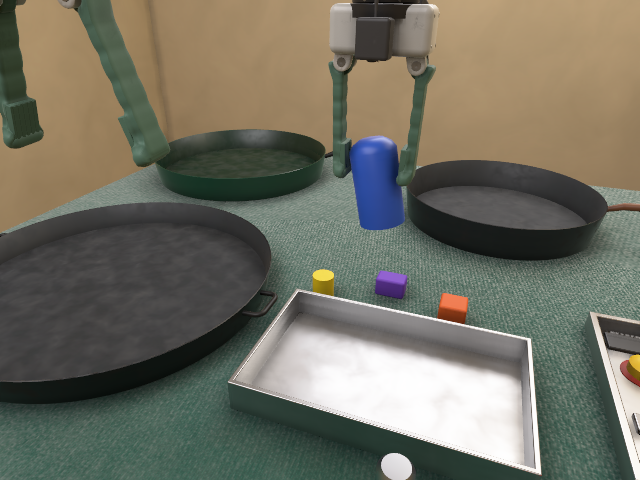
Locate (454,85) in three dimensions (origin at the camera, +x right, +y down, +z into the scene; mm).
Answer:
(678, -779, 2262)

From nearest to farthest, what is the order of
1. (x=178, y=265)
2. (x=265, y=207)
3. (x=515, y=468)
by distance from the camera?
(x=515, y=468) → (x=178, y=265) → (x=265, y=207)

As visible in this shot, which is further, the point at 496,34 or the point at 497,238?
the point at 496,34

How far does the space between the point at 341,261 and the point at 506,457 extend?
1.840 ft

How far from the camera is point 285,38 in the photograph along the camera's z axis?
2.453 meters

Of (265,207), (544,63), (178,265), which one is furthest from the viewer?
(544,63)

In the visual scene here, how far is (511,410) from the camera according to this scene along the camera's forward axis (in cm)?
66.8

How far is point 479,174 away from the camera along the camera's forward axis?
1.491 metres

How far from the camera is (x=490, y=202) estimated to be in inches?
54.30

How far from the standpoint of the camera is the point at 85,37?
228.0 cm

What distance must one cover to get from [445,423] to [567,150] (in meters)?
2.009

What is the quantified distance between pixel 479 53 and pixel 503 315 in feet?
5.588

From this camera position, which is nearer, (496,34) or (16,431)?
(16,431)

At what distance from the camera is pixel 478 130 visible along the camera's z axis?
2.315 meters

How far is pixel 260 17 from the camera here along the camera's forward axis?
245.1 centimetres

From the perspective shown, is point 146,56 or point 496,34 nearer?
point 496,34

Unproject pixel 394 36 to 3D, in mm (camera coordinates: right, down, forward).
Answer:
(70, -190, 419)

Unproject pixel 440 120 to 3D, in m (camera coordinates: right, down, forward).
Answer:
(0.634, -0.629, 2.359)

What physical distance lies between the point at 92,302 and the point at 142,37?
2.260 m

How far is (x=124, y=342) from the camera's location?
2.619ft

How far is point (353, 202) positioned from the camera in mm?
1386

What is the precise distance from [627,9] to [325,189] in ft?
5.169

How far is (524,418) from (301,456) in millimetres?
322
